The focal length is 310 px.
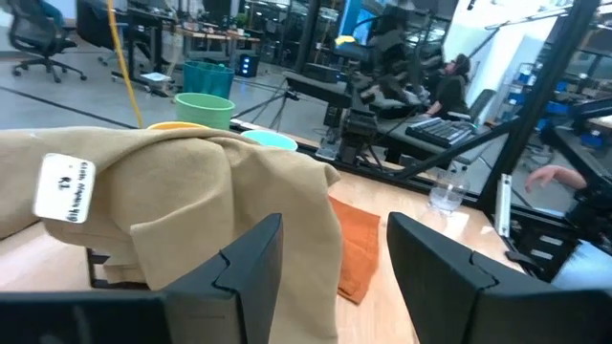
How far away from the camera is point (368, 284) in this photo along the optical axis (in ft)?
1.401

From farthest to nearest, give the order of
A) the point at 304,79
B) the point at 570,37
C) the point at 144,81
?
1. the point at 144,81
2. the point at 304,79
3. the point at 570,37

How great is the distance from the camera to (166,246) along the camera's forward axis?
0.225 m

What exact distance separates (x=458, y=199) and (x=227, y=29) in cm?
396.6

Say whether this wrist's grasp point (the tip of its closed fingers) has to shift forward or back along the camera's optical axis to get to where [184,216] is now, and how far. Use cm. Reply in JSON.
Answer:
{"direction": "forward", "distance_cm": 12.0}

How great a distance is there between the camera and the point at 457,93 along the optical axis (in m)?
3.245

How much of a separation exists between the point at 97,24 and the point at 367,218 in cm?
401.8

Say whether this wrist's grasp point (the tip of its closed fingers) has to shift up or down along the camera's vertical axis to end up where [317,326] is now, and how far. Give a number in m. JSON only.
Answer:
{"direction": "down", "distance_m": 0.134}

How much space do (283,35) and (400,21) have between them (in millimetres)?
4442

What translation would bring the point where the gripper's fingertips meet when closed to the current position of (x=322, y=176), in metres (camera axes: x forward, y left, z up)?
(0.163, -0.002, 0.018)

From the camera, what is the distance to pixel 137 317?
0.117 feet

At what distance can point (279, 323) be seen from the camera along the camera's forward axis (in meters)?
0.302

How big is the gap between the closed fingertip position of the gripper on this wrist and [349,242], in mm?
387

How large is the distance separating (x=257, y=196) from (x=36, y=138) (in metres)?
0.175

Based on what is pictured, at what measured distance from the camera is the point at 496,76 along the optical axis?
375.5 centimetres

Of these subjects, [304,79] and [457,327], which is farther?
[304,79]

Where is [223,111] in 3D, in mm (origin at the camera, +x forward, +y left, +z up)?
(447, 123, 92)

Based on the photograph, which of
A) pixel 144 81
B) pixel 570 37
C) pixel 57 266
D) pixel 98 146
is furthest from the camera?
pixel 144 81

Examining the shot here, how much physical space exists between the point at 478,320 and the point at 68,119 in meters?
2.930

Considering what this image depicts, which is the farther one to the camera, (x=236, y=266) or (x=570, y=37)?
(x=570, y=37)

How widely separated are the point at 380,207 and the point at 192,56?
3775 millimetres

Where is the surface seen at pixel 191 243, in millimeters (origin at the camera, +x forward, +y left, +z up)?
(235, 89, -52)

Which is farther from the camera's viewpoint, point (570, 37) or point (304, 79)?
point (304, 79)

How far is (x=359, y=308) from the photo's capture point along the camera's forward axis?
0.386m

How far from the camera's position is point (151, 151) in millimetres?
251

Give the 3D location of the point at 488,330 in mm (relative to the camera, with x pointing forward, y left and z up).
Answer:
(56, -33, -29)

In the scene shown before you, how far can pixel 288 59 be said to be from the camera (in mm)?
4759
